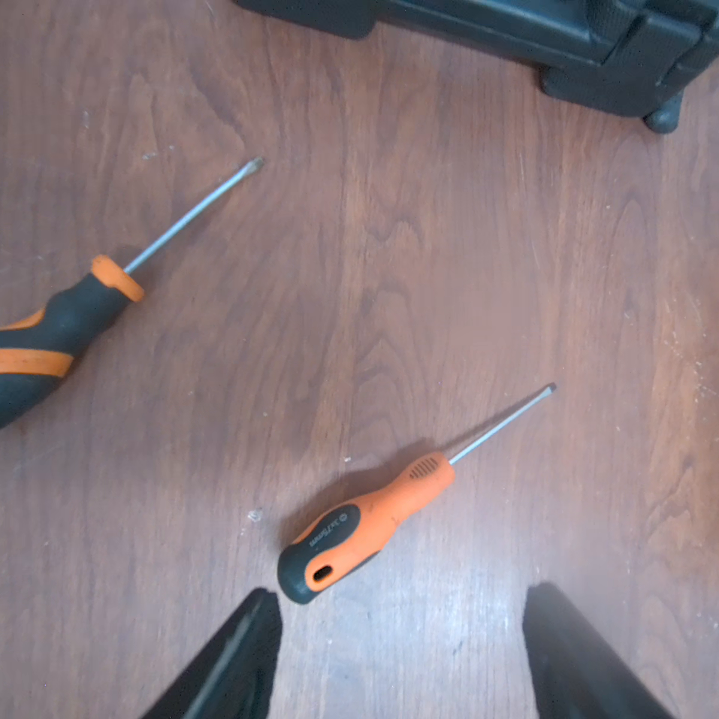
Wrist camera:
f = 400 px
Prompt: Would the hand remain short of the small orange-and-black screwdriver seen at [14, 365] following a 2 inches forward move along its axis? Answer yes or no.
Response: yes

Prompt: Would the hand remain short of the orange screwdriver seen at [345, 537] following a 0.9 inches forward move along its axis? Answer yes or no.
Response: yes

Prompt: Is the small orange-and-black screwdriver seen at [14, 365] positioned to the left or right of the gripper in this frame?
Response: left

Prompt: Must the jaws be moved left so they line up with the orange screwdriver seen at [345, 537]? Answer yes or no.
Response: yes

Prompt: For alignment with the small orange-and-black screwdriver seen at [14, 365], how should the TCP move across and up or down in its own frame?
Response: 5.3 inches left / 1.1 inches up

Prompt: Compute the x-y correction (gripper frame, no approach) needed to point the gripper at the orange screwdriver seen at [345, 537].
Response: 1.0 inches left / 1.6 inches down

